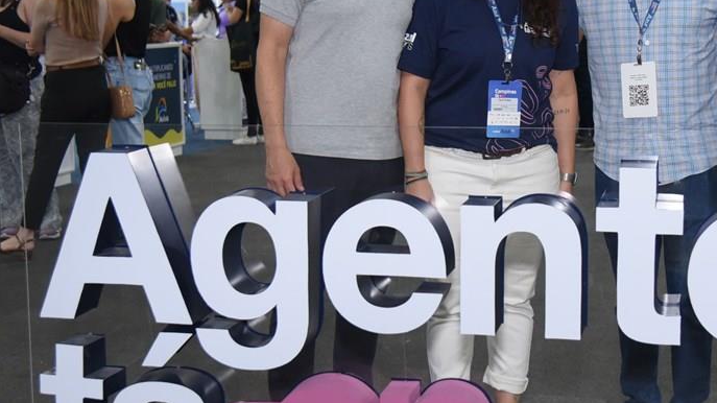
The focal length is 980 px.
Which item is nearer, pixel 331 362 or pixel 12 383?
pixel 331 362

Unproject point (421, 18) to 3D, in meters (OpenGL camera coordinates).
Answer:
(0.13, 0.39, -2.07)

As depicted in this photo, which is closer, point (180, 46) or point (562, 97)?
point (562, 97)

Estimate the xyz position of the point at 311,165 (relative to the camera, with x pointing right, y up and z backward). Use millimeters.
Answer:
(-97, 76, -2063)

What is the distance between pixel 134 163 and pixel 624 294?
36.8 inches

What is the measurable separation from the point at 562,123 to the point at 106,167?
95 cm

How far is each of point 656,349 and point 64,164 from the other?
1190 mm

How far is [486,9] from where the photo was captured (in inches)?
79.9

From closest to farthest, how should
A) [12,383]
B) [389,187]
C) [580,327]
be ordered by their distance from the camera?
[580,327] → [389,187] → [12,383]

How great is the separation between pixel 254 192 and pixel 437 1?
0.56 m

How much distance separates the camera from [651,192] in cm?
168

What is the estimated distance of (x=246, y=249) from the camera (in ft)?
6.38

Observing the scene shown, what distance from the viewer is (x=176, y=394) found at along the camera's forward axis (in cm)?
189

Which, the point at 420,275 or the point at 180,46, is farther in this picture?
the point at 180,46

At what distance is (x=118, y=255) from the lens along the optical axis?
1.91 m

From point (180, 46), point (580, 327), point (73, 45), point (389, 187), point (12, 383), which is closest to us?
point (580, 327)

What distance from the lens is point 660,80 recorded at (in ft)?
6.87

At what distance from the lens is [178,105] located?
3.58m

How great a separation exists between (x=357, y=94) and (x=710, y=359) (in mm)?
916

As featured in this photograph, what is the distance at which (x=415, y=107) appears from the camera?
2070 millimetres

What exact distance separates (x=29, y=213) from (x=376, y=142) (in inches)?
28.4

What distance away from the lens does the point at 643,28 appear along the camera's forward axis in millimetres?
2106

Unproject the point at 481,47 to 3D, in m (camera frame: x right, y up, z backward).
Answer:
(0.26, 0.32, -2.02)
